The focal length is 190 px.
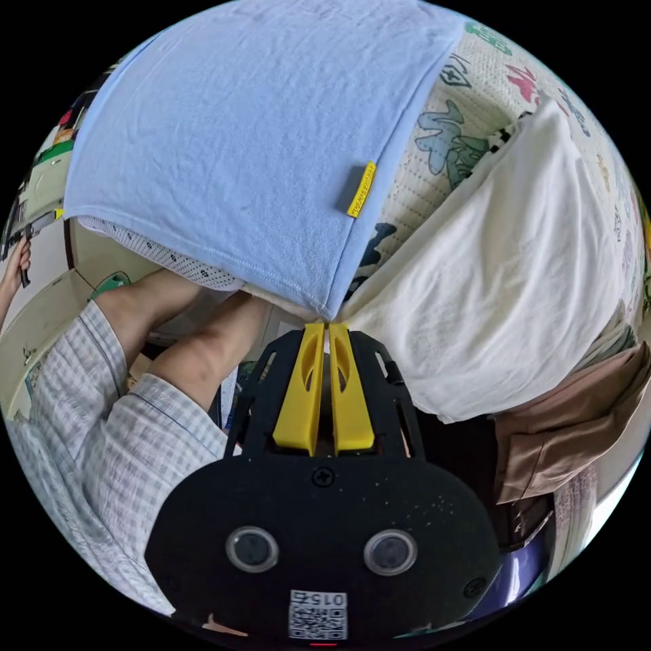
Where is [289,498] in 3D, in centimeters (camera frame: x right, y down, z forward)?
(-1.0, 4.6, 4.0)

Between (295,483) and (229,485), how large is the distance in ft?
0.07

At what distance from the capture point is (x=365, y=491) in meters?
0.04

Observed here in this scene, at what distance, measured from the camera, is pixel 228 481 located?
42 mm

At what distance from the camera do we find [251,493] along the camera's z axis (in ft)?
0.13

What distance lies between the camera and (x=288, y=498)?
40 mm

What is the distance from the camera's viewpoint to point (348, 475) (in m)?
0.05

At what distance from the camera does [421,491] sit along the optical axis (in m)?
0.04

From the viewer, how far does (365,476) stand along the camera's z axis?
0.04 m

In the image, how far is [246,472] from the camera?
45 millimetres

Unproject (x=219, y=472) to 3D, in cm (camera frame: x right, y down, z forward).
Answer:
(-3.3, 4.4, 4.4)

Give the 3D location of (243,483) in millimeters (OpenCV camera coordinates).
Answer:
(-25, 45, 42)

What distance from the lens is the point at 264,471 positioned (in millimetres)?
46
